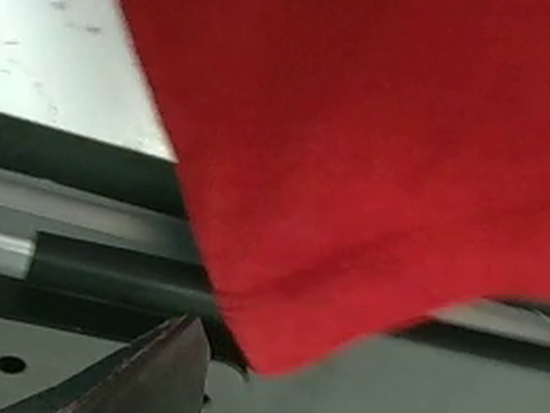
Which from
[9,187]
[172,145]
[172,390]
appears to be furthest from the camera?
[9,187]

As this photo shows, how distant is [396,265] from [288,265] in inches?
0.90

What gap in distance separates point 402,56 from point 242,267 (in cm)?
5.6

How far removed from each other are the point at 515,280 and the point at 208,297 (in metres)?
0.07

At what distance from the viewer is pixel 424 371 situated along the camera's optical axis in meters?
0.20

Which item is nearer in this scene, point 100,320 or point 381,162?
point 381,162

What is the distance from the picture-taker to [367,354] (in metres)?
0.20

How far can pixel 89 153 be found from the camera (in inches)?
6.63

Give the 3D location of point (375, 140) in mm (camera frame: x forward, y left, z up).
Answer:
(155, -19, 12)

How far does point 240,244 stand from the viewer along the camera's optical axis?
170 mm

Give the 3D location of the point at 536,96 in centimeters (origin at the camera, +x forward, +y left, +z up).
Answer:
(14.8, -4.8, 2.0)

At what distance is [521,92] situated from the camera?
0.15m

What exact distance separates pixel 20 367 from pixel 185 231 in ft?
0.15

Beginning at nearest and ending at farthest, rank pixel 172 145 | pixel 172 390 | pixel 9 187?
pixel 172 390 < pixel 172 145 < pixel 9 187

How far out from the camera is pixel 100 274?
0.18m

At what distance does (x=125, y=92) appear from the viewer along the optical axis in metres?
0.15

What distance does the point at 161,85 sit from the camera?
147 mm

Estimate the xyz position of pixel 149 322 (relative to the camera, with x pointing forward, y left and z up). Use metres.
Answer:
(0.188, 0.027, -0.026)

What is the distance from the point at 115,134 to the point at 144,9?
0.03 meters

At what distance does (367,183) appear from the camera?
0.529 ft

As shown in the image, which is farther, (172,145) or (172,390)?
(172,145)

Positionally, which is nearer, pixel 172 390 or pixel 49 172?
pixel 172 390
